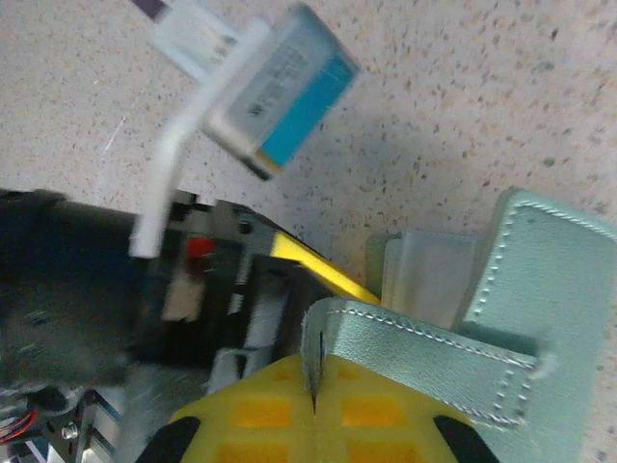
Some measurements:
Query: Please report the distance between the lens and pixel (484,227).
Result: 6.1 inches
Query: What's the depth to pixel (98,363)?
Result: 4.1 inches
Query: What's the 3D distance pixel (248,110) to pixel (556,72)?
Result: 4.8 inches
Query: Pixel (556,72) vs pixel (70,43): is the first one farther from the camera? True or false?
Result: false
